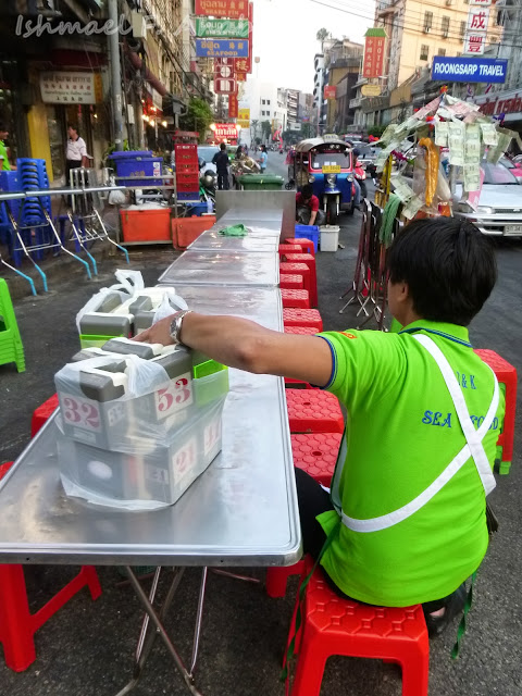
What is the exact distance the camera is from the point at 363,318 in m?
6.54

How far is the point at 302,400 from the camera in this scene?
3.15 meters

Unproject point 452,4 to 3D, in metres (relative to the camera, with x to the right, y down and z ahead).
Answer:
(18.18, -32.50, 49.69)

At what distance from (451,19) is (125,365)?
201ft

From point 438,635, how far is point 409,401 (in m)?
1.27

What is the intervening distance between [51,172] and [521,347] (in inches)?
522

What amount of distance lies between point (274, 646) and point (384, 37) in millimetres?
39439

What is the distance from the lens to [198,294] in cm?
359

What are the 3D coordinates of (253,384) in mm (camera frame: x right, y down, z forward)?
(-31, 161, 2314)

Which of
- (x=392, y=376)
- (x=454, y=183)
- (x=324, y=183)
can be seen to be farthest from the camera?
(x=324, y=183)

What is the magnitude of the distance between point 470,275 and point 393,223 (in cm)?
415

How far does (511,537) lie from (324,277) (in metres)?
5.97

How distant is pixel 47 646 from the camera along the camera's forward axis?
2.14 meters

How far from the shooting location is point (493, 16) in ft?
120

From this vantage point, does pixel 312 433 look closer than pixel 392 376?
No

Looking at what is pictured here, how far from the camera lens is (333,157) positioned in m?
14.0

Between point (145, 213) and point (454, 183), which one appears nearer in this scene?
point (454, 183)

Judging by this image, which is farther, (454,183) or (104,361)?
(454,183)

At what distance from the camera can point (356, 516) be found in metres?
1.56

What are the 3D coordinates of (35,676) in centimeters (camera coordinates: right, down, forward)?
(-87, 126, 201)

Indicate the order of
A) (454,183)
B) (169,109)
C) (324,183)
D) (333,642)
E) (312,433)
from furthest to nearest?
(169,109)
(324,183)
(454,183)
(312,433)
(333,642)

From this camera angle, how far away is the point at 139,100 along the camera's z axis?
19828 mm

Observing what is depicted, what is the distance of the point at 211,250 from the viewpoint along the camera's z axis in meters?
5.09
